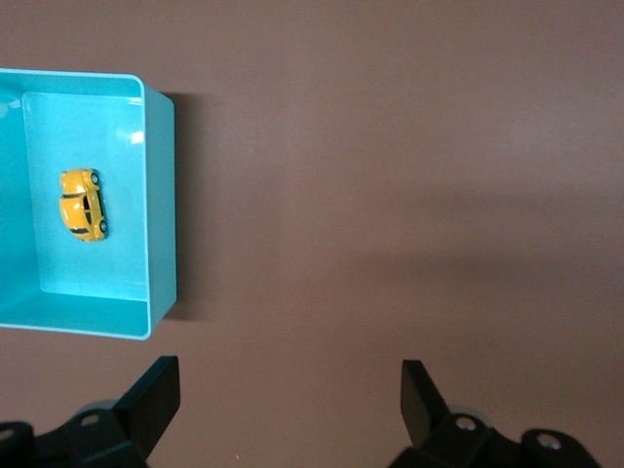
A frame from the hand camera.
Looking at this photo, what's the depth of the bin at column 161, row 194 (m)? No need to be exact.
0.49 meters
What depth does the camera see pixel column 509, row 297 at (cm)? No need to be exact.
54 centimeters
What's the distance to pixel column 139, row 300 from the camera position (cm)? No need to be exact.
58 centimeters
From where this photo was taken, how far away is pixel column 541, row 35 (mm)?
475 millimeters
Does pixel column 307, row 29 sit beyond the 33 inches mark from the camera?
Nope
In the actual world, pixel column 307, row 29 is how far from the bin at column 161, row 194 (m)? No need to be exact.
0.29 meters
